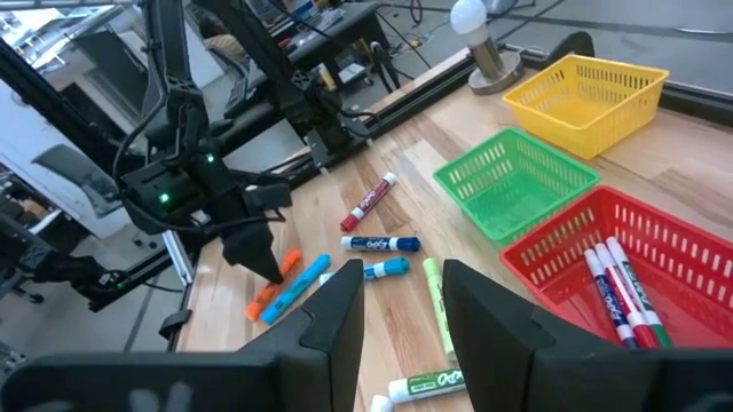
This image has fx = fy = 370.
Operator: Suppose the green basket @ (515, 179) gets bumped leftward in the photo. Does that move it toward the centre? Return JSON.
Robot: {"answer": "yes"}
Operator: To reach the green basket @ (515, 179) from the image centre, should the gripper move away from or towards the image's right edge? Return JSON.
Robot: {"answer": "towards"}
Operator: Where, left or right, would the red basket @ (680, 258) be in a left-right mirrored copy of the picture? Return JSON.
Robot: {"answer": "left"}
